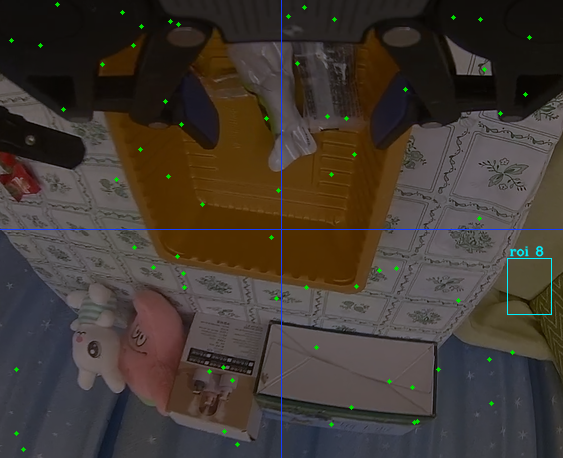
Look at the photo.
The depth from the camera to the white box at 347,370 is 524 mm.
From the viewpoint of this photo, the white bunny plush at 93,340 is 559 mm away.
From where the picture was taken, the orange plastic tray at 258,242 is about 375 mm away.
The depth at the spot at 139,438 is 647 mm.
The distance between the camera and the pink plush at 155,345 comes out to 584 mm.
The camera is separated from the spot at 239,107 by 297 mm.
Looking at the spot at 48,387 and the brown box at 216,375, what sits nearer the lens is the brown box at 216,375.
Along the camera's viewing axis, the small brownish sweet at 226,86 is 268 mm out.
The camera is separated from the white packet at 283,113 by 264 mm.
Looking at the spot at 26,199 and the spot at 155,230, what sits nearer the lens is the spot at 155,230.
